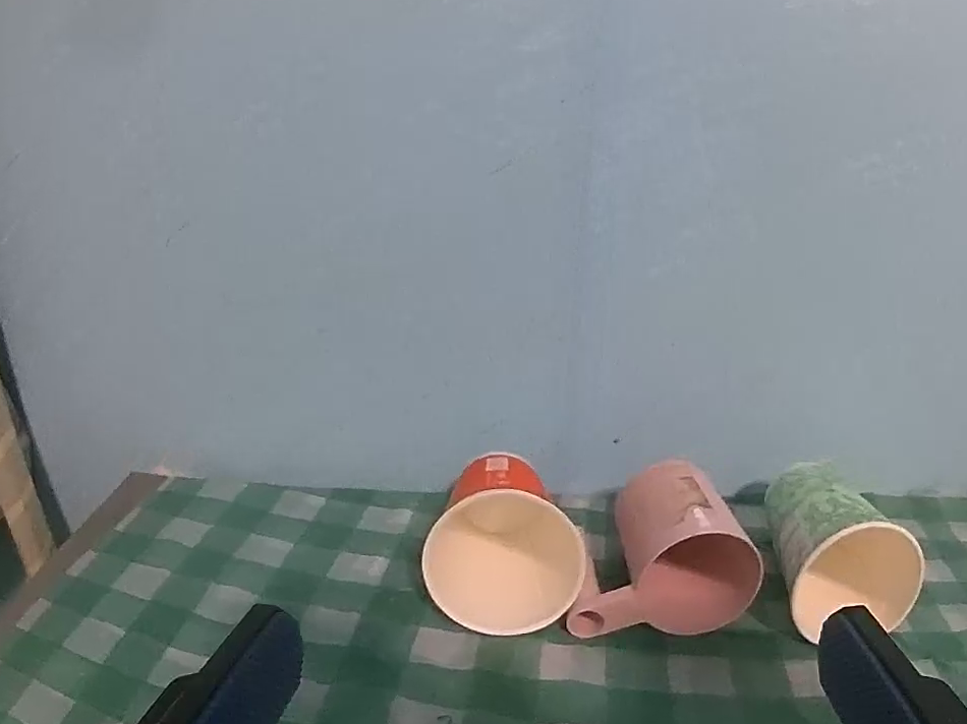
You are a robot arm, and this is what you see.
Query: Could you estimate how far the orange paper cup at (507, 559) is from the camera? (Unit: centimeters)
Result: 35.8 cm
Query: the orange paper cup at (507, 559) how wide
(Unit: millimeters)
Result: 87 mm
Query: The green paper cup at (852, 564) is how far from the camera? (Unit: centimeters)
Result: 37.4 cm
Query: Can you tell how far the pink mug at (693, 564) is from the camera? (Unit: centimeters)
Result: 37.1 cm
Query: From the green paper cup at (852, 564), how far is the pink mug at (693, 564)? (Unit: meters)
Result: 0.112 m
